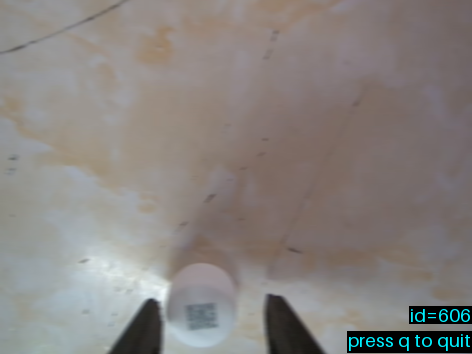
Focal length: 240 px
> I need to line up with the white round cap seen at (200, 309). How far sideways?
From here, 0.6 cm left.
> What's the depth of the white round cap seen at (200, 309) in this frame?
9.7 cm from the camera.
